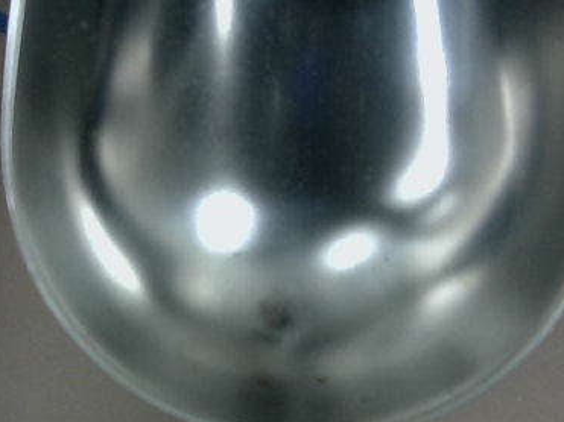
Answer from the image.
From the viewpoint of this photo, the point at x=134, y=61 is 13 centimeters away.
From the viewpoint of this photo, the point at x=78, y=135 is 12 centimeters away.
From the viewpoint of this photo, the point at x=362, y=55 is 13 centimeters away.
